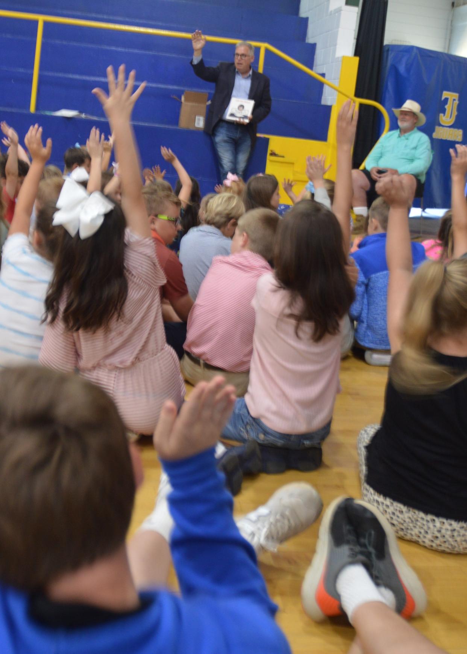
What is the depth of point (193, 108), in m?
6.418
